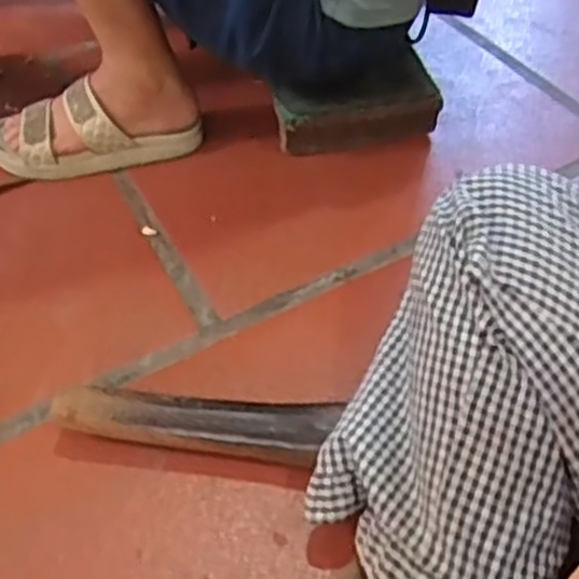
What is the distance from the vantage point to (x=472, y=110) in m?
0.90

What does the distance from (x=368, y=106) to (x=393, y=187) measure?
0.09m

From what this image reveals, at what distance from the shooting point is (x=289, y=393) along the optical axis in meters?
0.68

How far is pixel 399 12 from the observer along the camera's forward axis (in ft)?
2.33

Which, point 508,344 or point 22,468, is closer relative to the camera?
point 508,344

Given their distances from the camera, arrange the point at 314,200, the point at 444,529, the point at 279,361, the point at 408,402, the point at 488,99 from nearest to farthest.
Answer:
the point at 444,529
the point at 408,402
the point at 279,361
the point at 314,200
the point at 488,99

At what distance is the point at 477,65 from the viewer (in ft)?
3.19

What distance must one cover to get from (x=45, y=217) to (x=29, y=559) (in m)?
0.33

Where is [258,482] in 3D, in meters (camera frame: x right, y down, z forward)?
(-0.023, 0.141, 0.604)

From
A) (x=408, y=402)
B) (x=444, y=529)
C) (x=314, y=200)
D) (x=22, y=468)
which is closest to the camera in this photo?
(x=444, y=529)

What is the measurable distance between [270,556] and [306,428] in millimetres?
89

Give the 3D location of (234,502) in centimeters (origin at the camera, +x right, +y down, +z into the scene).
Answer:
(-4.0, 15.2, 58.9)

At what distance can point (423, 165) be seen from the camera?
82.4cm

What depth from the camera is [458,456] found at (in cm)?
48.8

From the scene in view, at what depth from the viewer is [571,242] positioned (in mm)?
502

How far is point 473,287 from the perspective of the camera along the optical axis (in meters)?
0.49

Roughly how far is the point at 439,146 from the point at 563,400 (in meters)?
0.42

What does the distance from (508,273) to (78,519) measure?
353 millimetres

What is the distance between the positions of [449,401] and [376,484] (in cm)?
7.2

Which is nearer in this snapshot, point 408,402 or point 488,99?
point 408,402

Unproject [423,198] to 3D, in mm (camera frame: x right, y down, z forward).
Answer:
(141, -96, 805)

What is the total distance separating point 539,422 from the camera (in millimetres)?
485

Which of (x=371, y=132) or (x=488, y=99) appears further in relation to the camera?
(x=488, y=99)
